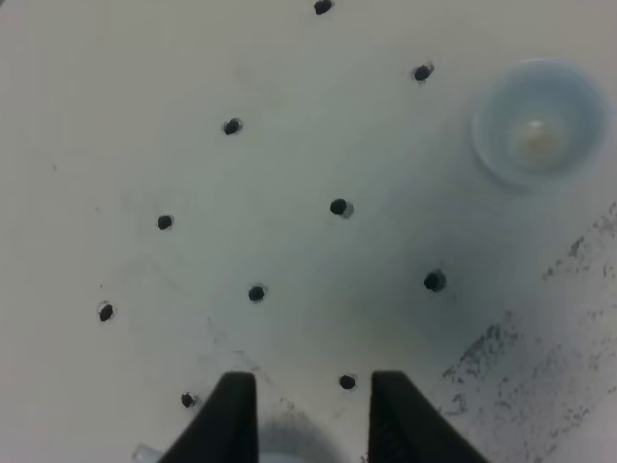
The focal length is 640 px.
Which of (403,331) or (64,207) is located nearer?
(403,331)

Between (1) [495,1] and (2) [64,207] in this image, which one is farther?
(2) [64,207]

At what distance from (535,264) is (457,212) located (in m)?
0.045

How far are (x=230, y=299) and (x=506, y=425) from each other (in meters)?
0.160

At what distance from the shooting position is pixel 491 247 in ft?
1.068

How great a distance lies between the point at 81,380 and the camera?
0.396m

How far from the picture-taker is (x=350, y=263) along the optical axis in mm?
348

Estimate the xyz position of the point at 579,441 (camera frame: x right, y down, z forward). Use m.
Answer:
(0.126, 0.098, 0.305)

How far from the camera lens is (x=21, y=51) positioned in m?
0.439

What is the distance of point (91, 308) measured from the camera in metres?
0.402

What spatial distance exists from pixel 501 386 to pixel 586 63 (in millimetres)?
162

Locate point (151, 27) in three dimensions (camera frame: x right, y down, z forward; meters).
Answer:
(-0.099, -0.128, 0.405)

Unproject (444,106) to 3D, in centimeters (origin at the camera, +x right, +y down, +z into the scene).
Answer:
(7.1, -6.5, 33.9)

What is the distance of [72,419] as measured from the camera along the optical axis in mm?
393

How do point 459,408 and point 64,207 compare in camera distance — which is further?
point 64,207

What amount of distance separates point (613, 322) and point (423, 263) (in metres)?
0.091

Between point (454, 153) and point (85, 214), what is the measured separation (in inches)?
9.10

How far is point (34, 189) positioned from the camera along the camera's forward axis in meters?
0.425

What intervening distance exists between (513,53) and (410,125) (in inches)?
2.41

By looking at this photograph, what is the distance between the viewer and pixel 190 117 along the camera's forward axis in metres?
0.390

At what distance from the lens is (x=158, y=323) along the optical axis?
38.4 centimetres
